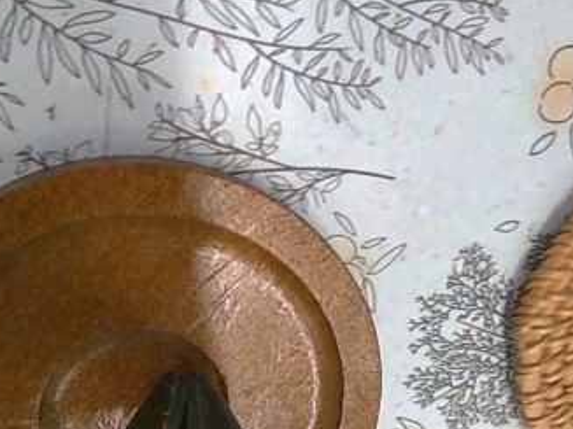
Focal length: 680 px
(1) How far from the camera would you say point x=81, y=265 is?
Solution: ~12.8 centimeters
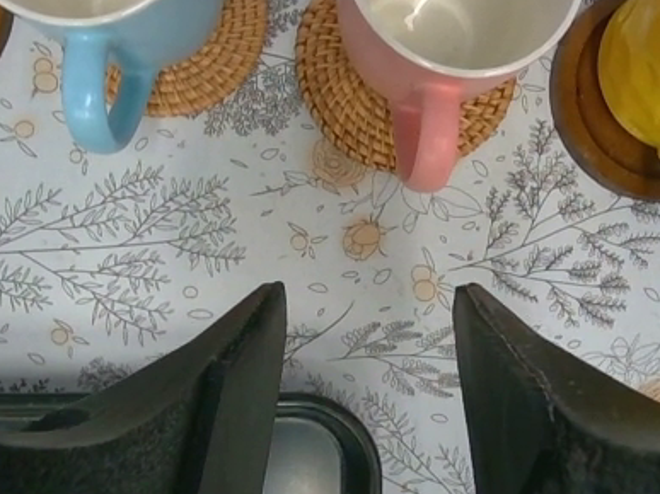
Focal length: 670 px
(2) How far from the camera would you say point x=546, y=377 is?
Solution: ~9.0 centimeters
